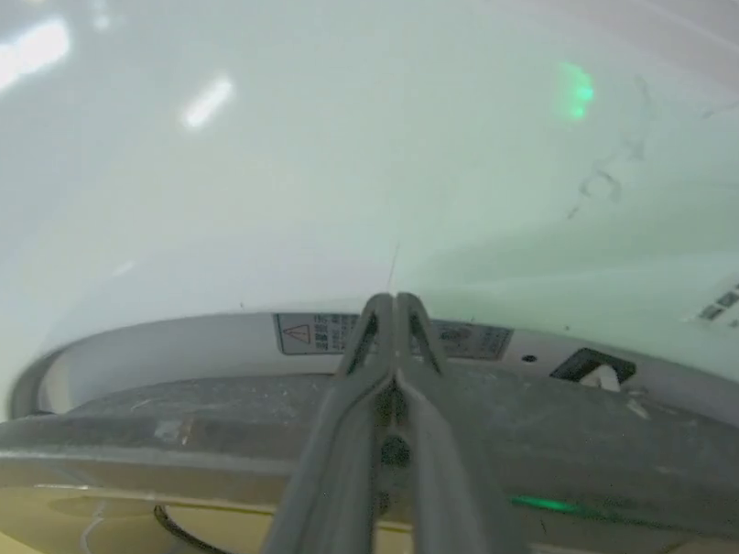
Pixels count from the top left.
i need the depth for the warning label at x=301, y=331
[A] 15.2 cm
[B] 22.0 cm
A

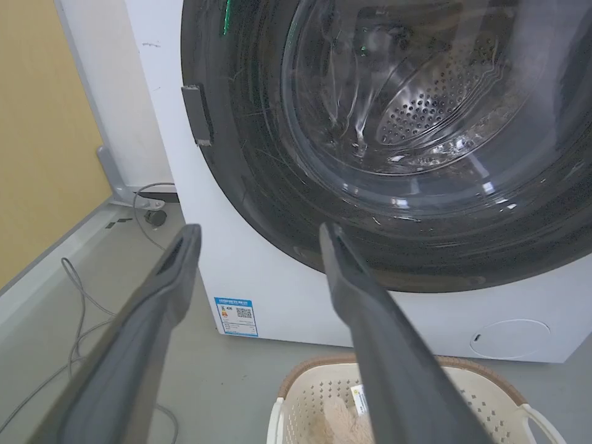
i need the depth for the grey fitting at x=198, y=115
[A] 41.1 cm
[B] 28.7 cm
B

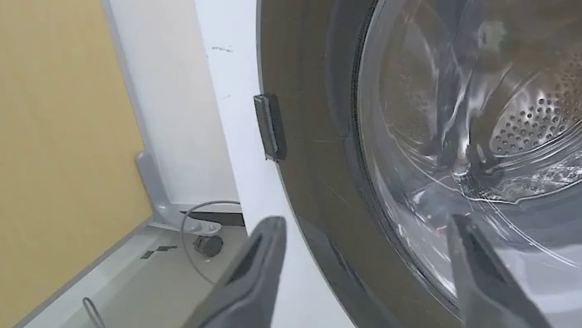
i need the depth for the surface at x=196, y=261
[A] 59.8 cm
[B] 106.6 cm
B

